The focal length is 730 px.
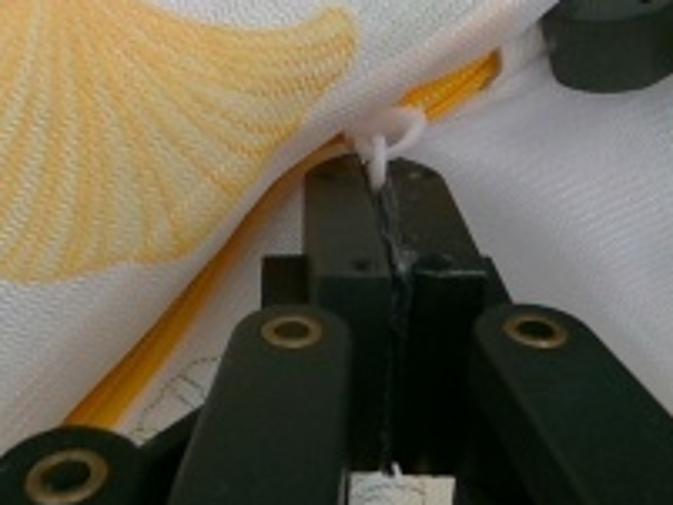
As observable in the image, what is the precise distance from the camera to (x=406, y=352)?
0.262ft

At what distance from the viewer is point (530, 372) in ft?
0.21

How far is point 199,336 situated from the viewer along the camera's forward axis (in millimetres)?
121

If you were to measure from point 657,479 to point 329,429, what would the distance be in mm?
24

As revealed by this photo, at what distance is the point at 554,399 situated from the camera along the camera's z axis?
0.06m

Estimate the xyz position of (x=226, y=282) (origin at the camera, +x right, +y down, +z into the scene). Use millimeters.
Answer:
(-19, 5, 124)

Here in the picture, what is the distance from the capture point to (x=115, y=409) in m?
0.11

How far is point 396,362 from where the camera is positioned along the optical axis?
0.08m

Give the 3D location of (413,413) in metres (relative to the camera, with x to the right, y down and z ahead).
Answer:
(0.008, 0.017, 0.080)

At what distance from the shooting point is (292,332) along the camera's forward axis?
0.244ft

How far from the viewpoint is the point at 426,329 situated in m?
0.08

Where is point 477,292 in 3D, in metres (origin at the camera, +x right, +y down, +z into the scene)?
(0.015, 0.004, 0.080)

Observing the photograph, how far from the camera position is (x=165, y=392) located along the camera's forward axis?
115mm

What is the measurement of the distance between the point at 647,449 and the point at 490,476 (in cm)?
2.1
